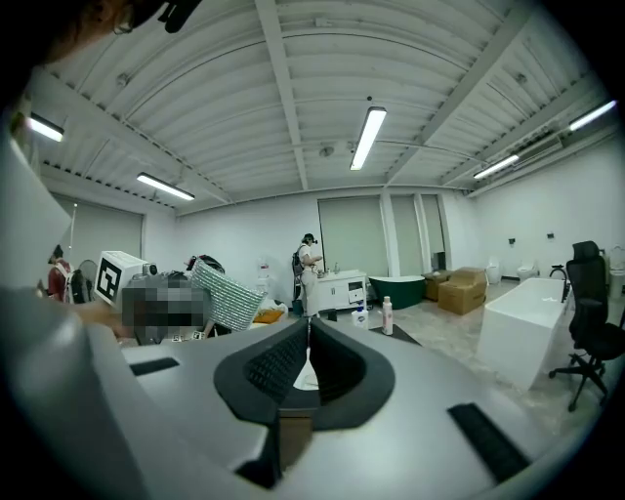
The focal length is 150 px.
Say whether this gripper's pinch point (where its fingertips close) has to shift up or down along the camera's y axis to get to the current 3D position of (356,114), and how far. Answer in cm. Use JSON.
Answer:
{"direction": "up", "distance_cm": 171.8}

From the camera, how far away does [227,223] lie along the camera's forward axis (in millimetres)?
3369

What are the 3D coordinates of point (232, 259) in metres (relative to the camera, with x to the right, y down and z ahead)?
(-1.918, 0.276, 3.296)

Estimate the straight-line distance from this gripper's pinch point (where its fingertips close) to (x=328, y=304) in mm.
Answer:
2854

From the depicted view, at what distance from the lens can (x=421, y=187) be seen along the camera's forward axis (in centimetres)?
325.8

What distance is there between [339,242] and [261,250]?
181.2 cm

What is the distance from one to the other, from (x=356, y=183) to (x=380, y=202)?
81.9 centimetres

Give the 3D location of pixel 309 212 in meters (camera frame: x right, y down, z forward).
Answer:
(-0.085, -0.820, 3.361)

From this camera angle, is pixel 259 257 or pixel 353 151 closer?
pixel 353 151

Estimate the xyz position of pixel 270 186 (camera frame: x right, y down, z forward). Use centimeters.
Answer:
(-98.9, -143.1, 320.5)

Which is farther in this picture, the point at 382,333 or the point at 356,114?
the point at 356,114

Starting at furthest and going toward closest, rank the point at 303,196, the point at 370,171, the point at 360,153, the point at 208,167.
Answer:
the point at 303,196, the point at 370,171, the point at 208,167, the point at 360,153

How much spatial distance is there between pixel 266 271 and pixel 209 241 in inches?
71.04

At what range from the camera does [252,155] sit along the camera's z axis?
204.5 cm

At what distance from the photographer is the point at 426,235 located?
3.190 m

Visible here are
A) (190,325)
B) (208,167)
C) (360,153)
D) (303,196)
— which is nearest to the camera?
(190,325)

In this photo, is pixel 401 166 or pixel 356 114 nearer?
pixel 356 114

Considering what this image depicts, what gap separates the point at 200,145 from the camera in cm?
151.5

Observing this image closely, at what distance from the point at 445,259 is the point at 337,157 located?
3897mm

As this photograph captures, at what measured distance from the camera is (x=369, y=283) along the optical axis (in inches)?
123.53

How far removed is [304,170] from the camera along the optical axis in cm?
240.7

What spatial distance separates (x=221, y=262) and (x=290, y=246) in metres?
1.791

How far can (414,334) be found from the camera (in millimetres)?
1668

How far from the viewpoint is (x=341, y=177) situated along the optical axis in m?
3.090

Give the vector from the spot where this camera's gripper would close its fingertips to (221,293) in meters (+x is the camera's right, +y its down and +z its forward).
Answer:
(-0.133, 0.017, 0.093)

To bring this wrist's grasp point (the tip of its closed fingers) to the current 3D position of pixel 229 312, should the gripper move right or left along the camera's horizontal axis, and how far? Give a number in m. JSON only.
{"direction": "left", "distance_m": 0.125}

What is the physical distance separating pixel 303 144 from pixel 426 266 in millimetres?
3840
